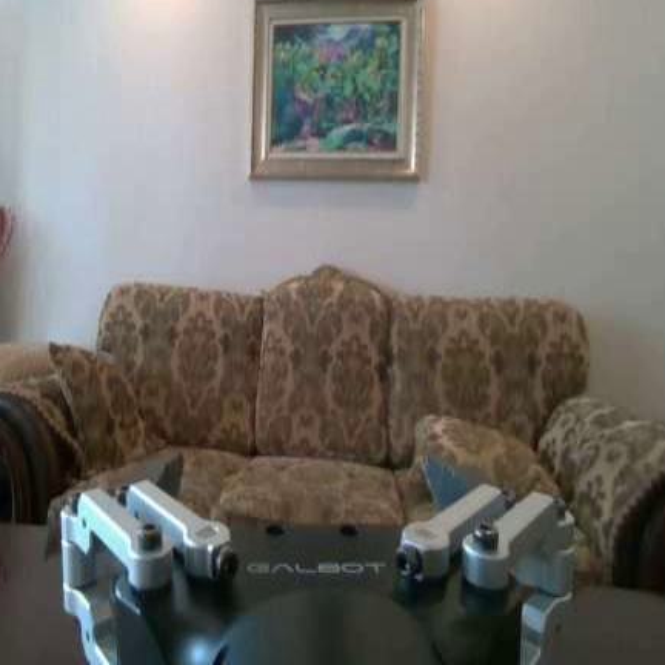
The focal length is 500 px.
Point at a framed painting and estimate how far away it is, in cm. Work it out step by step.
Location: (339, 57)
Opposite edges: (254, 84), (418, 86)
Size in pixels = sqrt((418 - 254)^2 + (86 - 84)^2) = 164 px
Actual size: about 76.5 cm
Depth = focal length * actual size / size in pixels = 500 * 76.5 / 164 = 233.2 cm
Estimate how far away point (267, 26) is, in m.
2.381
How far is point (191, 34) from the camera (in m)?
2.477
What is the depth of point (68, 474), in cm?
164.5
